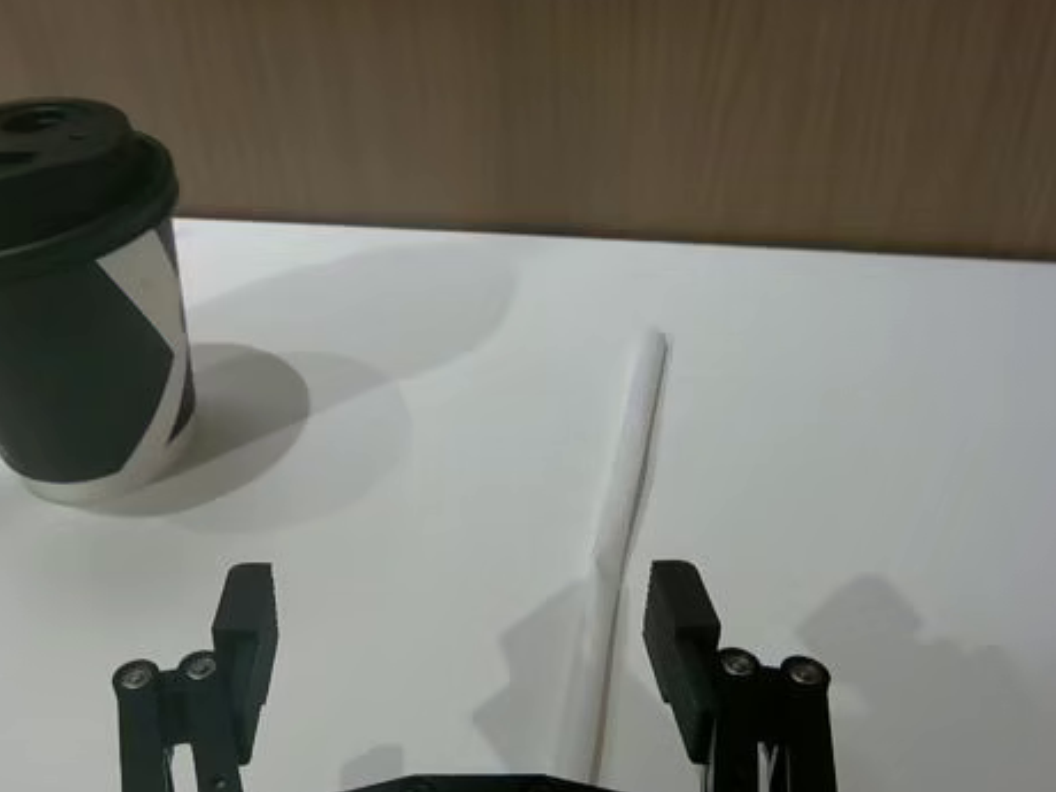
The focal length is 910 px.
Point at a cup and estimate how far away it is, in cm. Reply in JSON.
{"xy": [42, 306], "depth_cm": 23.8}
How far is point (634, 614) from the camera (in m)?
0.240
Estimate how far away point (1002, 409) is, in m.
0.295
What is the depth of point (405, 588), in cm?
25.3
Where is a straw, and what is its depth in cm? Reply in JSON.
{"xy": [627, 448], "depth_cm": 29.5}
